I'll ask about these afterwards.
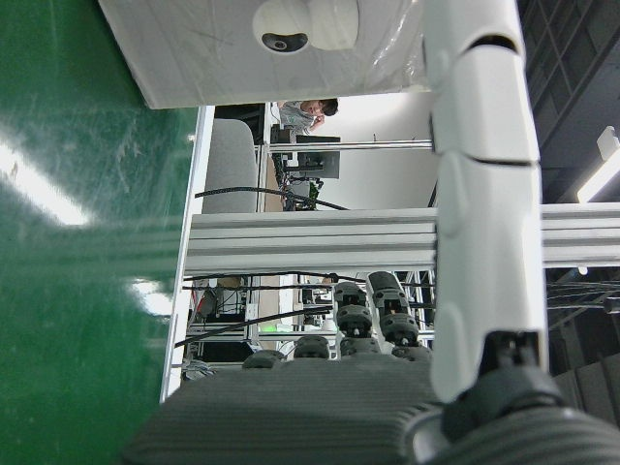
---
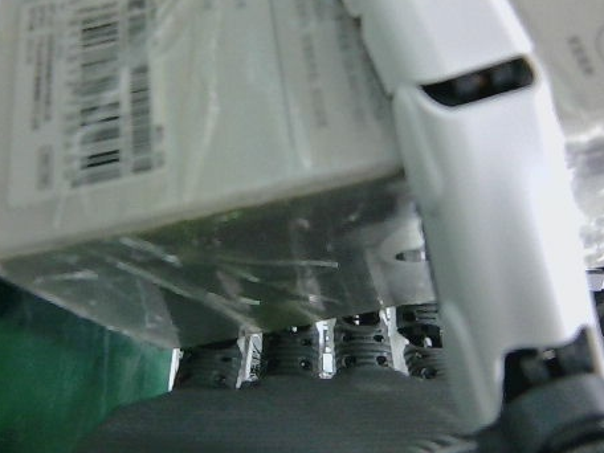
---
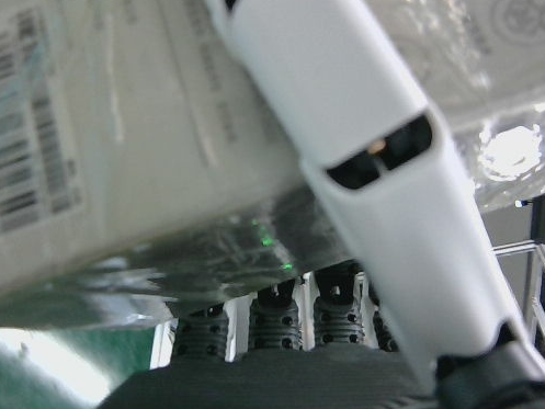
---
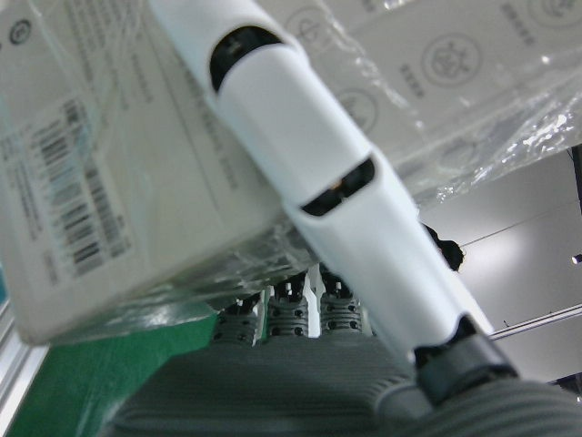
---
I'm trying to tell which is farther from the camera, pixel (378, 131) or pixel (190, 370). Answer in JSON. {"result": "pixel (190, 370)"}
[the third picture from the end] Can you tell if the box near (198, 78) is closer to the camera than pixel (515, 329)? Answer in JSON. {"result": false}
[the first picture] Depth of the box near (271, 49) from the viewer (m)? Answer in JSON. {"result_m": 0.219}
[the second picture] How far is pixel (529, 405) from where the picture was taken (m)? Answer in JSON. {"result_m": 0.075}
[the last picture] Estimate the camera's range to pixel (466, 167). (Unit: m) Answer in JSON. {"result_m": 0.116}
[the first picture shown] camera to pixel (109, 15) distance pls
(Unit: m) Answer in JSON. {"result_m": 0.201}
